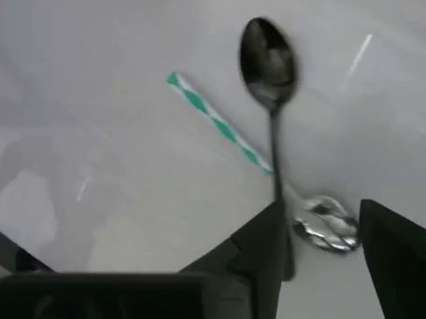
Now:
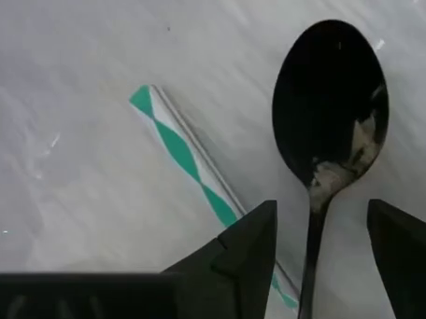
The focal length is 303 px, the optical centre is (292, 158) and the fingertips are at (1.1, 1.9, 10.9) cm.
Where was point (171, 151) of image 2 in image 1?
[194, 104]
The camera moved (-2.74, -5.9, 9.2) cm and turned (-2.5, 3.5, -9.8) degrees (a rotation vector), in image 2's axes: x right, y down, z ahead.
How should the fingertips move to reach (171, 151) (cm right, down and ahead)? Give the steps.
In image 1: (194, 104)
Lens distortion: small
With the camera's turn undone = (194, 104) rotated by (2.5, -3.5, 9.8) degrees = (184, 71)
Shift in y = 71 - 151 = -80 px
Pixels from centre = 71 - 158 = -87 px
Depth = (focal length * move down - pixels from centre * move ahead) / shift = (303 * (-5.9) - (-87) * 9.2) / (-80) = (-1787.7 - (-800.4)) / (-80) = -987.3 / (-80) = 12.3 cm
Right of the camera = (x - centre x) * depth / focal length = (171 - 292) * 12.3 / 303 = -4.9 cm
Down from the camera = (y - centre y) * depth / focal length = (151 - 158) * 12.3 / 303 = -0.3 cm
From the fingertips = (right, down, depth) - fingertips = (-4.9, -0.3, 12.3) - (1.1, 1.9, 10.9) = (-6.0, -2.2, 1.4) cm
Between the fingers? no
